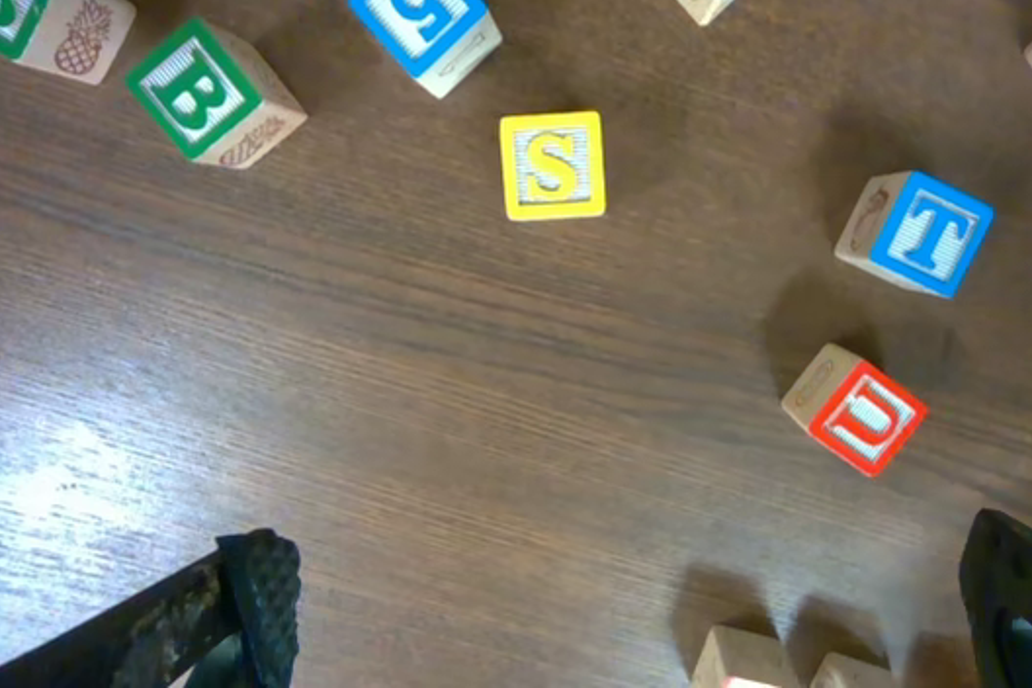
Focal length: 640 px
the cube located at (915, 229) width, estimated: 4.1 cm
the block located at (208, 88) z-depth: 18.5 cm
